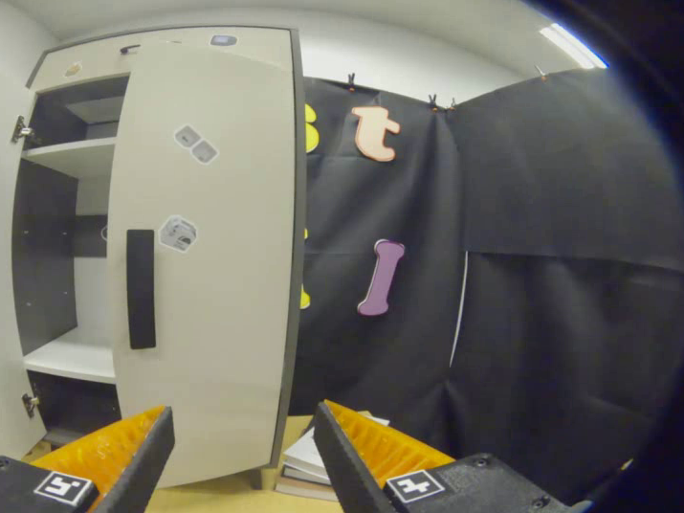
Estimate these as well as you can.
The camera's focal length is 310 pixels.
Q: Depth of point 359,312 from the viewer? Answer in millimetres.
A: 1062 millimetres
Q: What's the range from the camera to point 493,244? Answer in millimetres.
A: 1033 millimetres
Q: Depth of point 120,220 from the viewer? Answer in millimetres.
A: 316 millimetres
Q: Give the depth of point 272,189 relative to the camera. Answer in millimetres.
A: 422 millimetres
Q: So how far away from us is point 218,358 in this picture? Answer in millimetres.
A: 394 millimetres
Q: Find the distance between point 272,189 and point 199,82. Answer in millimetres.
A: 232 millimetres
